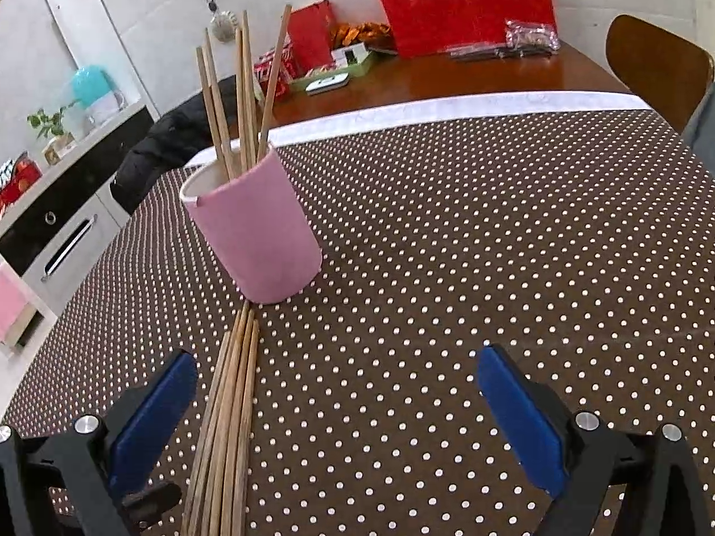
**Question:** How far away does the cup at pixel (252, 227) sit from the point where this was shot? Measure in cm.
**Answer:** 23.9 cm.

**Question:** open gripper how much for the cup at pixel (252, 227)? Measure in cm.
**Answer:** About 7.6 cm across.

**Question:** How much is the distance from the red bag at pixel (460, 8) to the cup at pixel (252, 227)? Measure in cm.
**Answer:** Around 72.5 cm.

**Question:** what depth is the red bag at pixel (460, 8) at
Measure in cm.
**Answer:** Somewhere near 61.4 cm.

